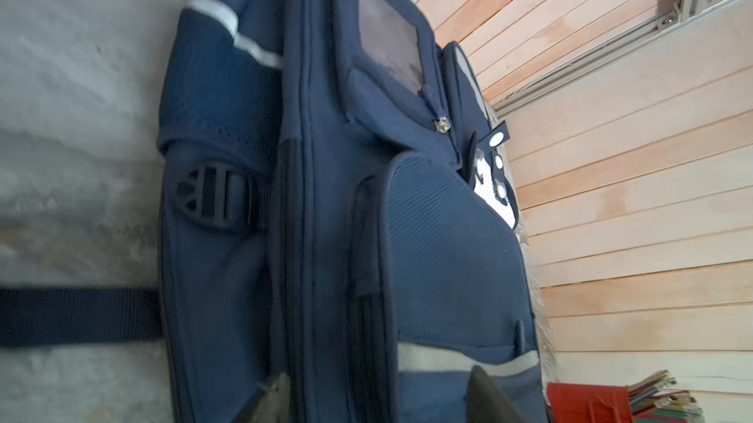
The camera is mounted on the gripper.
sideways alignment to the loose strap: 14 centimeters left.
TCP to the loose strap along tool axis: 4 centimeters.
